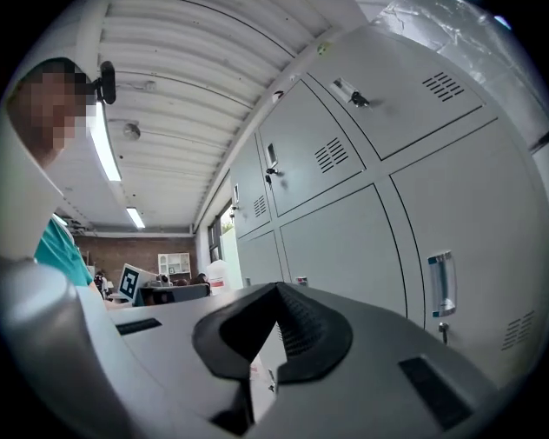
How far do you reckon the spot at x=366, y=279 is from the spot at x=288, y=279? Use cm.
Roughly 20.6 cm
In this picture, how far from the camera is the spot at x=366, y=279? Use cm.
Roughly 20.0 cm
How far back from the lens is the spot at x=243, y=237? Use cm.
Roughly 56.8 cm
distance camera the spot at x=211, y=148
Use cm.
Roughly 168.7 cm
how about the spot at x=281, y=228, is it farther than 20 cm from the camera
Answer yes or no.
Yes
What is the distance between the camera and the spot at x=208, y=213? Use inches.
Roughly 121.8 in
